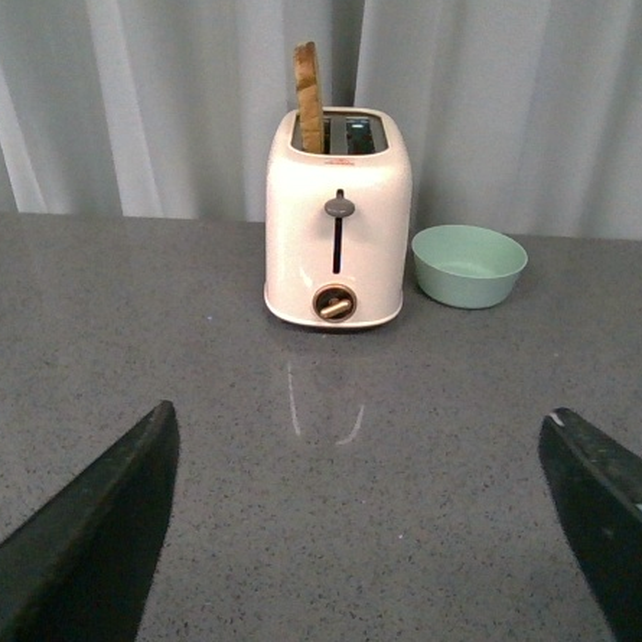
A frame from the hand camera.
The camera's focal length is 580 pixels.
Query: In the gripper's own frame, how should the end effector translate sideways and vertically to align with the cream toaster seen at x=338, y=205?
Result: 0.019 m to the right, 0.092 m down
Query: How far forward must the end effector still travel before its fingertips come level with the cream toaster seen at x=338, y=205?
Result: 0.357 m
